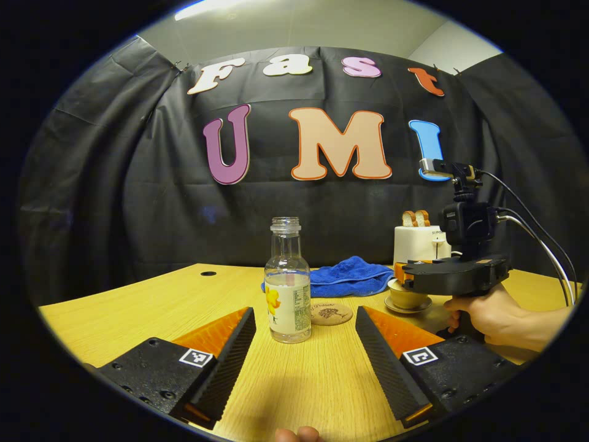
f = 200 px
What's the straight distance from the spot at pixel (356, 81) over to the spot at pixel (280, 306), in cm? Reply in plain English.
The distance separating the spot at pixel (356, 81) and the spot at pixel (280, 306) is roughly 90.8 cm.
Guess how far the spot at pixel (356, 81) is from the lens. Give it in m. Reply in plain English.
The spot at pixel (356, 81) appears at a camera distance of 0.591 m.
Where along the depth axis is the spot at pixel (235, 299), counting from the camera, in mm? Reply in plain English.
The spot at pixel (235, 299) appears at a camera distance of 408 mm.
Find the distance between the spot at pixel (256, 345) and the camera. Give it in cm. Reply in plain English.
The spot at pixel (256, 345) has a depth from the camera of 22.8 cm.
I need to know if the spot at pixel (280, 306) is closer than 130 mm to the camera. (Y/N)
N
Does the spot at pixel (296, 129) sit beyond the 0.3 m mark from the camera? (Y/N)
Y
